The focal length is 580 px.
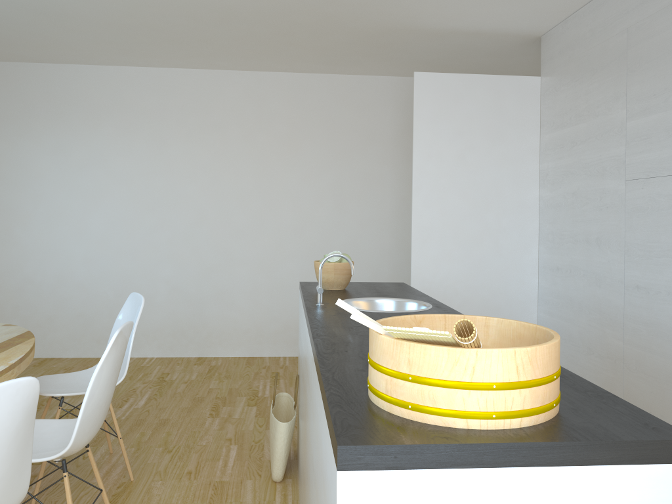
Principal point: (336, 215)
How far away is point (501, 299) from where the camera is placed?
4.30 m

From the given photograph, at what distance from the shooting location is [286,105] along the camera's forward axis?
18.1ft

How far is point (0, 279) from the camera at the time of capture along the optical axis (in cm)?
529

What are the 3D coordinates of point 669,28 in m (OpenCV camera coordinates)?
(1.66, -0.93, 2.89)

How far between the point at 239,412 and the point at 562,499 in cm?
325

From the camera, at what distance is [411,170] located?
18.5 ft

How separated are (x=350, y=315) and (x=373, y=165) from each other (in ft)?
11.7

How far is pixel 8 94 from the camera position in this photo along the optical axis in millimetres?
5308

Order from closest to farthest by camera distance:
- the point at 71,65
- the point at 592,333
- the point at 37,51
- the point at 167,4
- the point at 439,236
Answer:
1. the point at 592,333
2. the point at 167,4
3. the point at 439,236
4. the point at 37,51
5. the point at 71,65

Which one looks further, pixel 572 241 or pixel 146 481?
pixel 572 241

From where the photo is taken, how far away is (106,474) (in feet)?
9.64

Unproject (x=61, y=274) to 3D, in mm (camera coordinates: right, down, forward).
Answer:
(-2524, 545, 5338)

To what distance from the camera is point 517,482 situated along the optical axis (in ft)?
3.07

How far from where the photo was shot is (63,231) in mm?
5341

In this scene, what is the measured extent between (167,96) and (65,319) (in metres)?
2.26

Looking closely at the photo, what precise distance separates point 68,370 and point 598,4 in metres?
4.85

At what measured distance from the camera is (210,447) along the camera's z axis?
10.8ft

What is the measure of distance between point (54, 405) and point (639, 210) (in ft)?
12.8

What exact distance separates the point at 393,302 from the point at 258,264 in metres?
3.04

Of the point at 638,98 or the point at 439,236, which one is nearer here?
the point at 638,98

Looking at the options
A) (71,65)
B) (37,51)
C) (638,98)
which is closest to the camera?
(638,98)

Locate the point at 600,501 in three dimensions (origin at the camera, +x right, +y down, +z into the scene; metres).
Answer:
(0.43, 0.47, 0.95)
